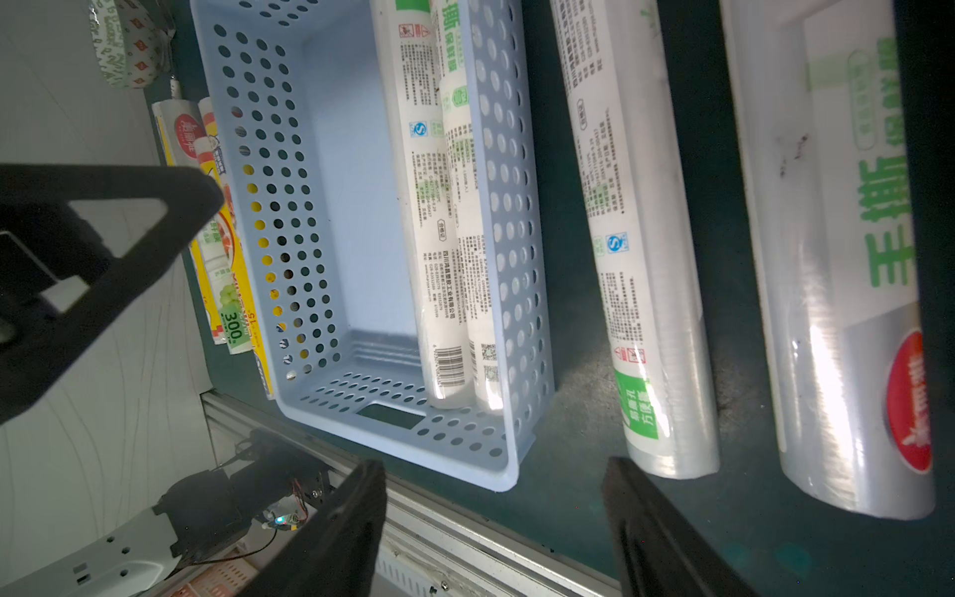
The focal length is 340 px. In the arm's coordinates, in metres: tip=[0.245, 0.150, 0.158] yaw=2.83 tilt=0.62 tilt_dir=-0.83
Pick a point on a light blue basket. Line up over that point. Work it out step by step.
Light blue basket: pixel (290, 58)
Spot straight below the gripper: (617, 339)
Error right in the picture ≈ -0.296 m
Error up in the picture ≈ 0.210 m
Picture right, in the arm's axes = (cos(yaw), sin(yaw)) = (cos(2.83), sin(2.83)) = (-0.952, 0.307)
Picture up, in the arm's axes = (-sin(yaw), cos(yaw)) = (-0.307, -0.952)
Move = error right * picture right + error up * picture up = -0.296 * (-0.952, 0.307) + 0.210 * (-0.307, -0.952) = (0.217, -0.291) m
Target = tip + move = (0.245, 0.150) + (0.217, -0.291) = (0.462, -0.141) m
Distance to move = sqrt(0.217^2 + (-0.291)^2) = 0.363 m
Lined up already (within 0.02 m)? 0.363 >= 0.02, so no
